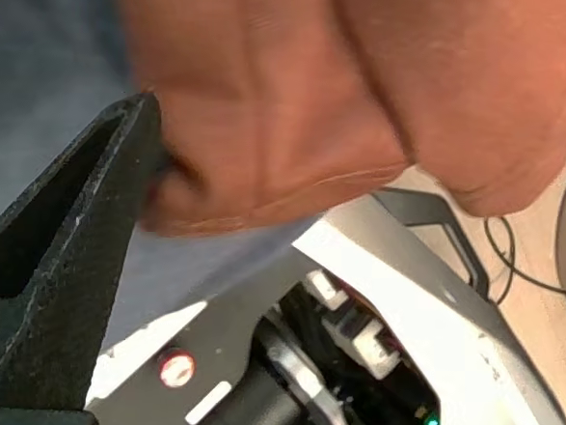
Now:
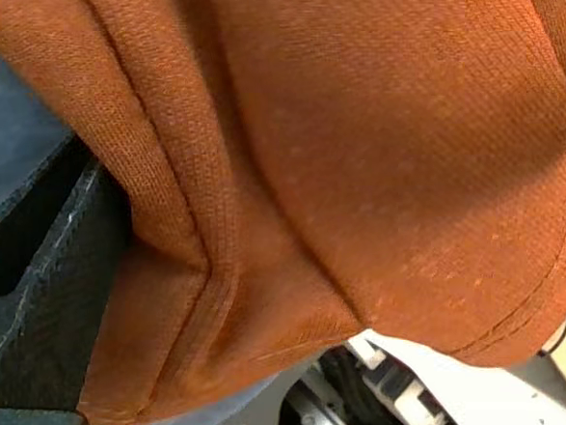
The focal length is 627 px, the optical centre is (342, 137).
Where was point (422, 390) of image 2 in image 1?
[380, 330]
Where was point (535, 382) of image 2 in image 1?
[481, 325]
